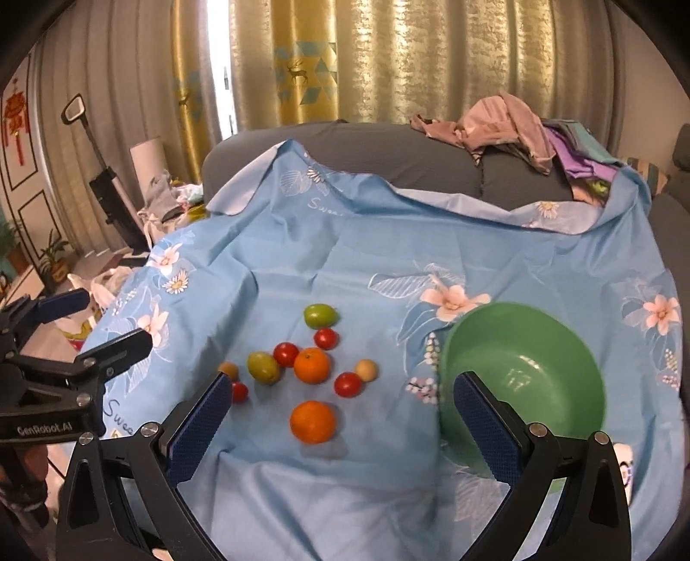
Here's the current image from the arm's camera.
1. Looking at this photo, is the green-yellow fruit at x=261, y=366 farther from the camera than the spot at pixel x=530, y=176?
No
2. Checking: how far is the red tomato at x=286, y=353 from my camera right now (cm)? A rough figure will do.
That's 30 centimetres.
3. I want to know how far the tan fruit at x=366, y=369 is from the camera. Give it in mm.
Somewhere near 285 millimetres.
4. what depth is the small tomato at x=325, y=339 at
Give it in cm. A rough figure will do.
32 centimetres or so.
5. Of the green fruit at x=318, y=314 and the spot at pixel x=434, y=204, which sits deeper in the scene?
The spot at pixel x=434, y=204 is farther.
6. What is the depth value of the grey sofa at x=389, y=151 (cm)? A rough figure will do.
Depth: 55 centimetres.
